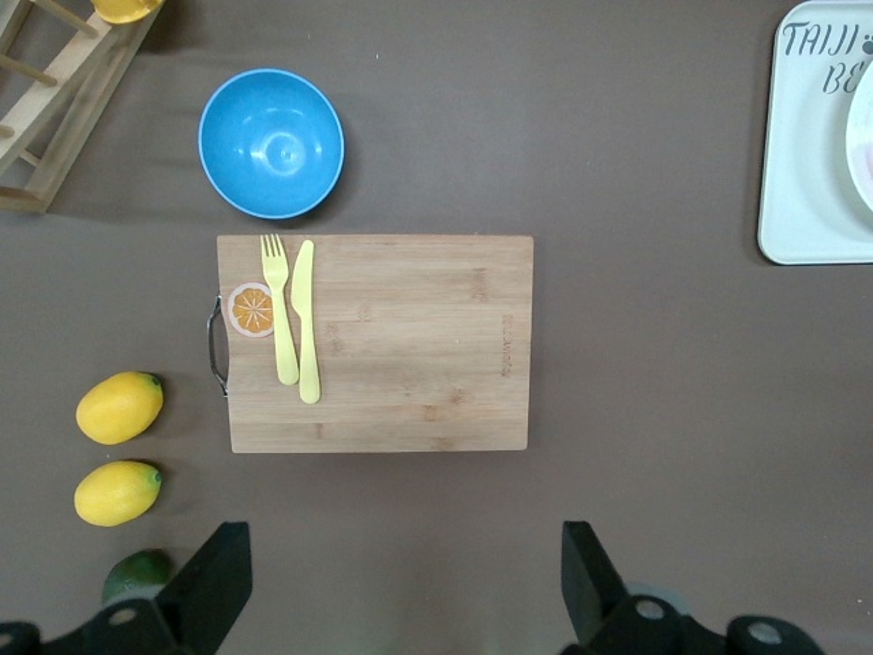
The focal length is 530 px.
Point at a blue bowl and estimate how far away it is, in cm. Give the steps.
Position in the image: (270, 139)
Edges: (271, 68), (271, 219)
Apparent size = 219 − 68 = 151 px
Real size ≈ 13.6 cm
Depth = focal length × real size ÷ apparent size = 530 × 13.6 ÷ 151 = 47.7 cm
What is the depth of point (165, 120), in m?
0.53
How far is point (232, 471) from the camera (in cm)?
59.3
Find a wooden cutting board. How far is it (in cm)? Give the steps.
Position in the image: (423, 317)
Edges: (228, 343), (529, 343)
Apparent size = 529 − 228 = 301 px
Real size ≈ 32.1 cm
Depth = focal length × real size ÷ apparent size = 530 × 32.1 ÷ 301 = 56.5 cm
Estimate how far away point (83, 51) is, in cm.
46.4
